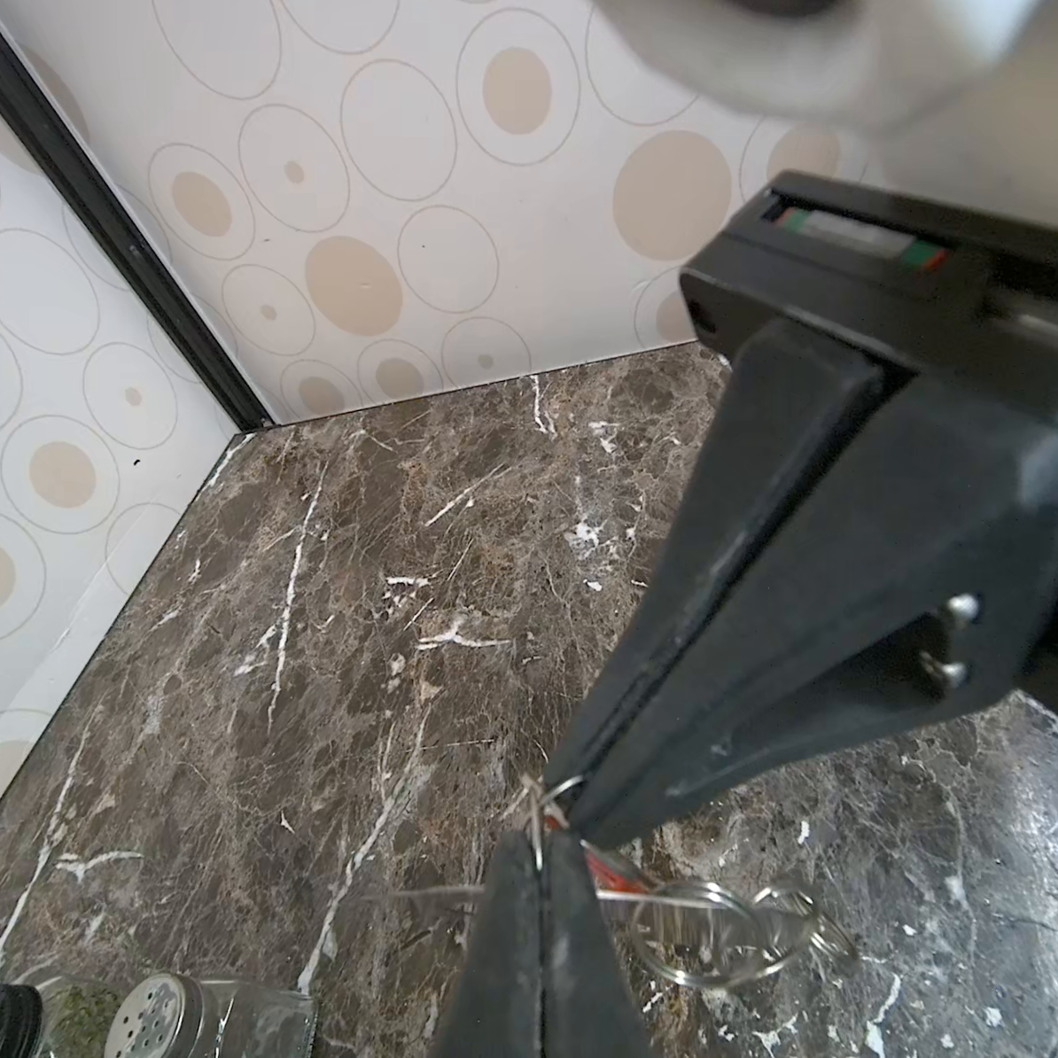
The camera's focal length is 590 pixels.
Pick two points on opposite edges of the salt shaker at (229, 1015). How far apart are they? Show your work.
True size ≈ 8.9 cm
Endpoints: (114, 1015), (315, 1015)
Size in pixels = 315 - 114 = 201 px
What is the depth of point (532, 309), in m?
0.627
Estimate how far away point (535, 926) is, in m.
0.073
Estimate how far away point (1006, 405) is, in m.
0.069
